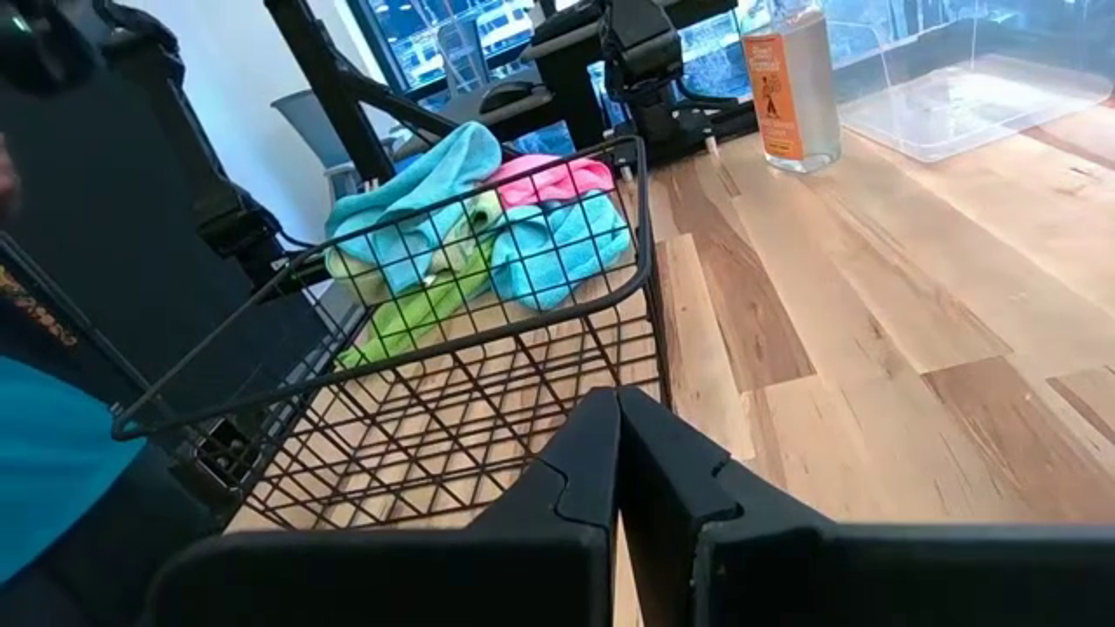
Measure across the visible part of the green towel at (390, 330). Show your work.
True span ≈ 16.2 cm
Opposite edges: (339, 363), (486, 270)
Span in the image = √((486 − 339)² + (363 − 270)²) = 174 px
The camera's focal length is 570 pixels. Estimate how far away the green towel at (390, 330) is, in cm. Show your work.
Distance from the camera = focal length × true span ÷ span in the image = 570 × 16.2 ÷ 174 = 53.1 cm
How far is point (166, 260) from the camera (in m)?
2.188
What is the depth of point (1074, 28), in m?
0.421
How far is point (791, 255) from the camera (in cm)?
42.3
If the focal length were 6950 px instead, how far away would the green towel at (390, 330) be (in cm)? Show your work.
Distance from the camera = focal length × true span ÷ span in the image = 6950 × 16.2 ÷ 174 = 647.1 cm
